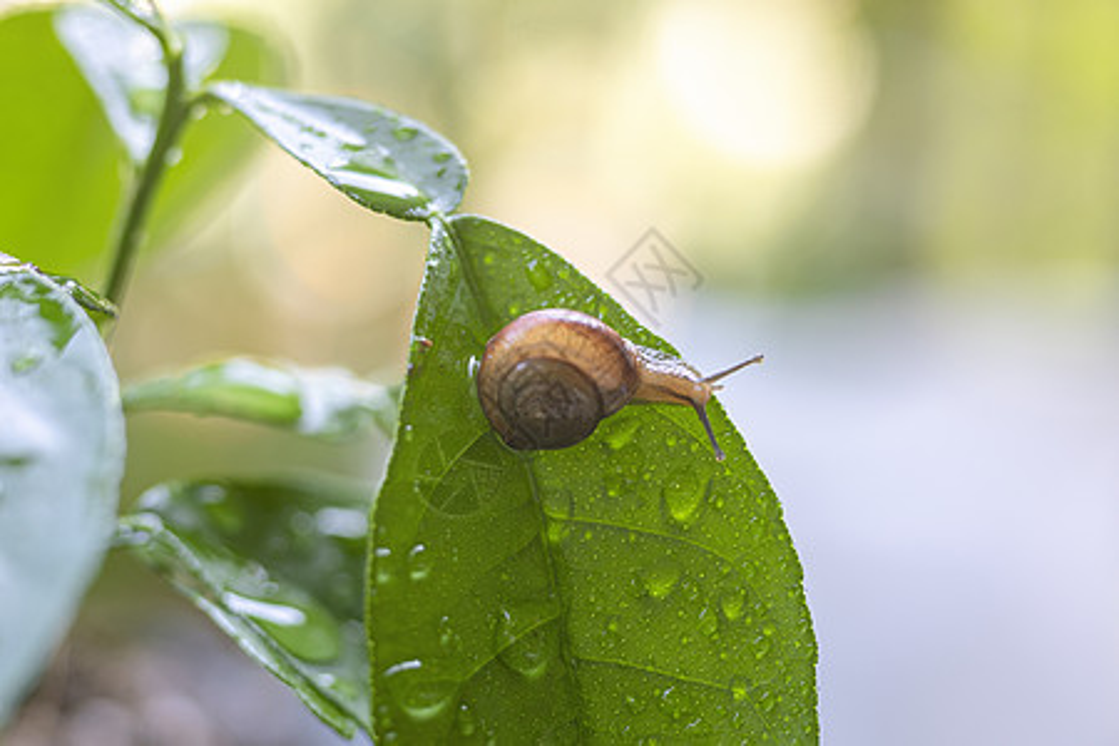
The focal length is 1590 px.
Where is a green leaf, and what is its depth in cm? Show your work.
Position in the image: (272, 396)
Edges: (125, 389), (394, 406)
Size in pixels = sqrt((394 - 125)**2 + (406 - 389)**2) = 270 px
Actual size ~ 2.5 cm
Depth = focal length * actual size / size in pixels = 1590 * 2.5 / 270 = 14.7 cm
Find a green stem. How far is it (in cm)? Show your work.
Position in the image: (150, 167)
Edges: (118, 307), (177, 41)
Size in pixels = sqrt((177 - 118)**2 + (307 - 41)**2) = 272 px
Actual size ~ 2.4 cm
Depth = focal length * actual size / size in pixels = 1590 * 2.4 / 272 = 14.0 cm
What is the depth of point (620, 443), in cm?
11.4
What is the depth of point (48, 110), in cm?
16.5
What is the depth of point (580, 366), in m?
0.122
